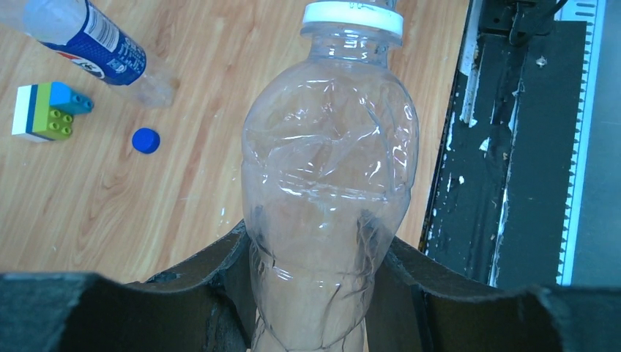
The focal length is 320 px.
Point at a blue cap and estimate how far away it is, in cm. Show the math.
Pixel: (145, 139)
Edge pixels: (133, 136), (159, 145)
Span in the image = √((159 - 133)² + (145 - 136)²) = 28 px
Real span ≈ 3.1 cm
Depth = focal length × real span / span in the image = 320 × 3.1 / 28 = 35.4 cm
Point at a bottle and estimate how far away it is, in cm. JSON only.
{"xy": [330, 136], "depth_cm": 8.7}
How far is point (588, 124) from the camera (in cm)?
30.9
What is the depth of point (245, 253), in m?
0.10
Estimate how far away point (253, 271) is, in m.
0.10
